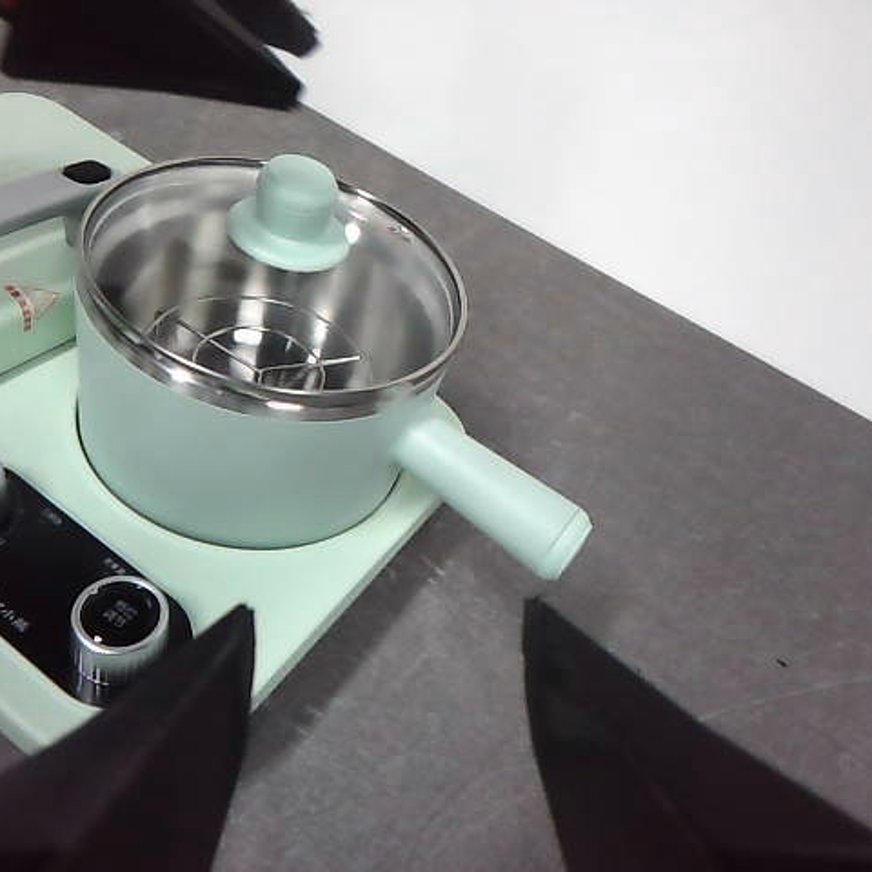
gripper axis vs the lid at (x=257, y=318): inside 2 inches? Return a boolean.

False

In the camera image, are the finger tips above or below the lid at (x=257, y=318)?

Below

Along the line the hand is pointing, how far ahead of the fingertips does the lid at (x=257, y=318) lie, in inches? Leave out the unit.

10.8

